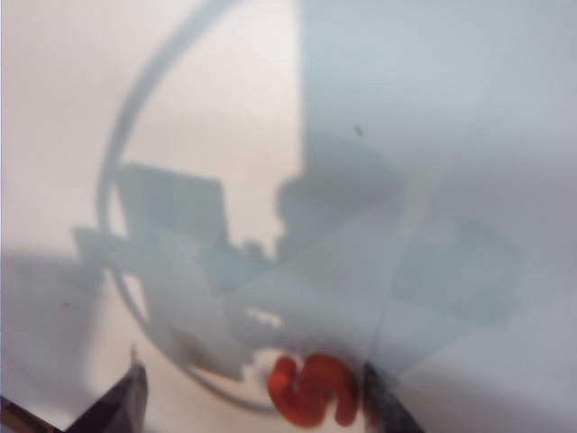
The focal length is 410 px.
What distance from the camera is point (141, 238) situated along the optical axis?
0.104 meters

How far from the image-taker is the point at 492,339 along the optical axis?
8.5cm

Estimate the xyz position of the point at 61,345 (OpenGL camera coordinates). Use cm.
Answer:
(-7.9, -4.4, -14.0)

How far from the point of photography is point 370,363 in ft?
0.324

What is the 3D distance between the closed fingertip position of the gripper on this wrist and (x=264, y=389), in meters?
0.024

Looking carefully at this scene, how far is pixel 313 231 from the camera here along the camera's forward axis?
0.087m

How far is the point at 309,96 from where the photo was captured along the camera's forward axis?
74mm

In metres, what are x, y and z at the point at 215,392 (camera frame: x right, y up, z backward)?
(-0.023, -0.054, -0.124)

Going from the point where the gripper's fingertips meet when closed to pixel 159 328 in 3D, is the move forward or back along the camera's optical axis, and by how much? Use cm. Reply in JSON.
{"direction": "forward", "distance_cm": 2.3}

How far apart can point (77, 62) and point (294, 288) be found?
0.221 feet

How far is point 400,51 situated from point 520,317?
56 millimetres

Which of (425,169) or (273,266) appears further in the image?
(273,266)

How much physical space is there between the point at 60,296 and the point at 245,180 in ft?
0.265

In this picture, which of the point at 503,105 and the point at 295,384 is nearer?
the point at 503,105

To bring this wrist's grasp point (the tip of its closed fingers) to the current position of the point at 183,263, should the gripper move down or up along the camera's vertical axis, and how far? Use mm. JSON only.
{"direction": "up", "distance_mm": 25}

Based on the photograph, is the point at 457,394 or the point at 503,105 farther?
the point at 457,394

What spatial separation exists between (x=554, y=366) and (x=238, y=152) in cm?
7.8

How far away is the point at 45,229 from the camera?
115mm

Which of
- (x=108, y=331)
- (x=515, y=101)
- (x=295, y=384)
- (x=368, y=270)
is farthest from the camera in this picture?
(x=108, y=331)

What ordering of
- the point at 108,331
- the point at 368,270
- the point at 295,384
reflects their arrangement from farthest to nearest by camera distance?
the point at 108,331 → the point at 295,384 → the point at 368,270

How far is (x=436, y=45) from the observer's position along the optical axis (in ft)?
0.209

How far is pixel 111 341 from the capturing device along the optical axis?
5.11 inches

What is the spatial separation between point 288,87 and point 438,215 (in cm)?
3.6

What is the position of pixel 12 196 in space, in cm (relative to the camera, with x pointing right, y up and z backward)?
(-7.7, 0.5, -11.3)

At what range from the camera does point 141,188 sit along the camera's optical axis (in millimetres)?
96

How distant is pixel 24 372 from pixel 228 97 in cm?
14.8

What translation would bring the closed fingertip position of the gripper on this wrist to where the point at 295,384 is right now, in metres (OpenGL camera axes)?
(0.009, -0.007, -0.012)
